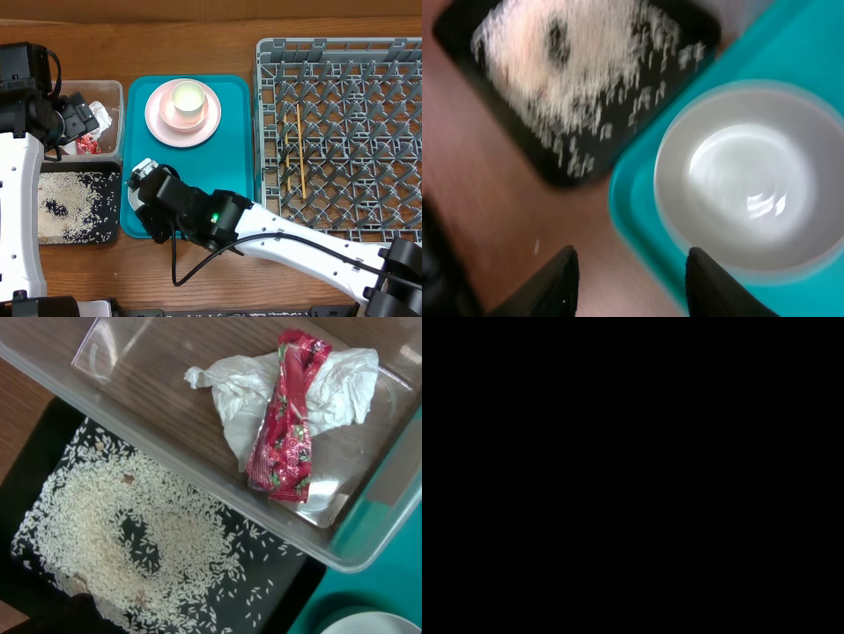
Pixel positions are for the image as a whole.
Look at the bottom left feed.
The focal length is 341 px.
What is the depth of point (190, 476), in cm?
22.7
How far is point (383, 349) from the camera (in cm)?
31.6
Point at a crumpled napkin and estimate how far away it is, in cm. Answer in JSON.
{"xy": [346, 393], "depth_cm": 27.3}
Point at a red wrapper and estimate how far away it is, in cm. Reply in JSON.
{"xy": [286, 419], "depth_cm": 25.9}
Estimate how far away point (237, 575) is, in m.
0.323
